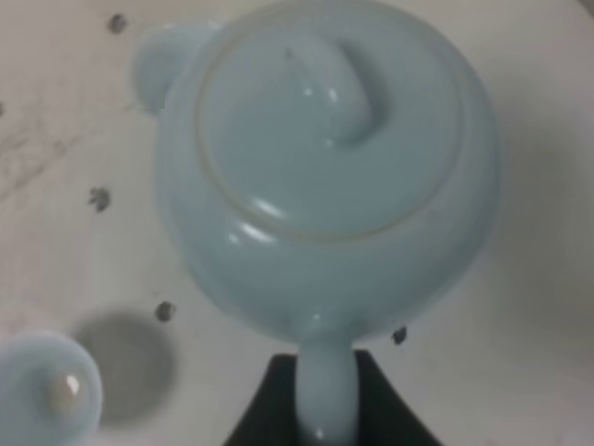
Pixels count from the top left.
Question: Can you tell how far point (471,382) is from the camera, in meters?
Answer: About 0.306 meters.

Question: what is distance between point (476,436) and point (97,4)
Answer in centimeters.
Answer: About 29.4 centimeters.

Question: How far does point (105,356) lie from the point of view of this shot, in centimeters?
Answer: About 30.5 centimeters.

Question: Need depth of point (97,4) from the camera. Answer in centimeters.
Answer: About 33.3 centimeters.

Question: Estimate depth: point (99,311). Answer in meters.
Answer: About 0.308 meters.

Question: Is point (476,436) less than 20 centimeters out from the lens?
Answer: Nope.

